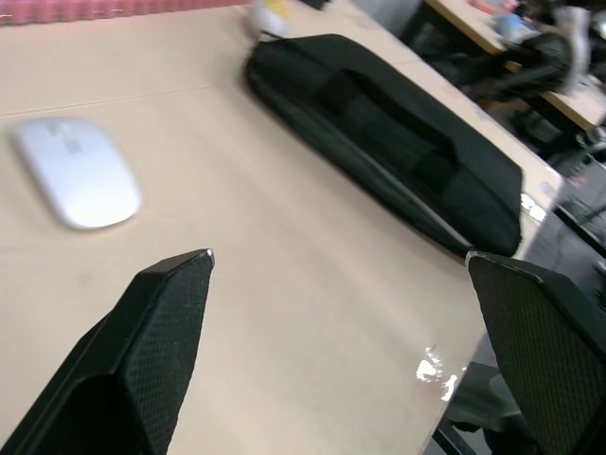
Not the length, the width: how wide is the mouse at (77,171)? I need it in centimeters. 6.8 centimeters
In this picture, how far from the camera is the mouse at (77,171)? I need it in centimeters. 26.8 centimeters
